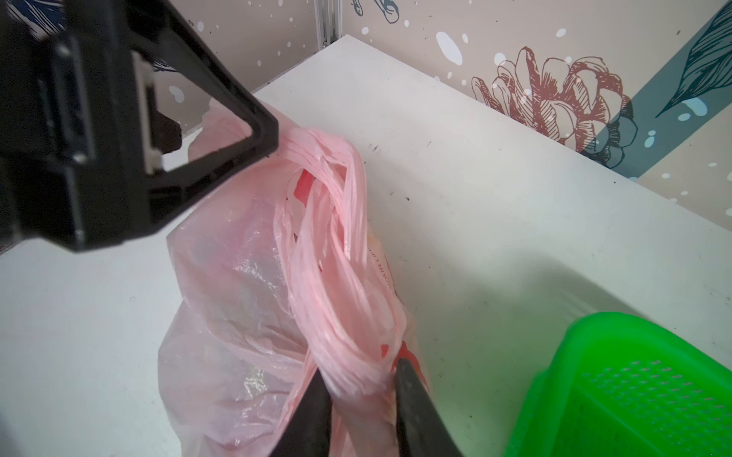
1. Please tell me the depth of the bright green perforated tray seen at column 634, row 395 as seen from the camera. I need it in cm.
about 23.0 centimetres
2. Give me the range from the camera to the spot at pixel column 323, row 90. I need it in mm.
about 464 millimetres
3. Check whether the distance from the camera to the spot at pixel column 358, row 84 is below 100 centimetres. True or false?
true
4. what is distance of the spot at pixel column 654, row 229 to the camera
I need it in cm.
about 36.6 centimetres
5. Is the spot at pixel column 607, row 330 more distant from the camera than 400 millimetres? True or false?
false
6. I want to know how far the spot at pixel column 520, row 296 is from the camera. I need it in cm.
about 30.8 centimetres
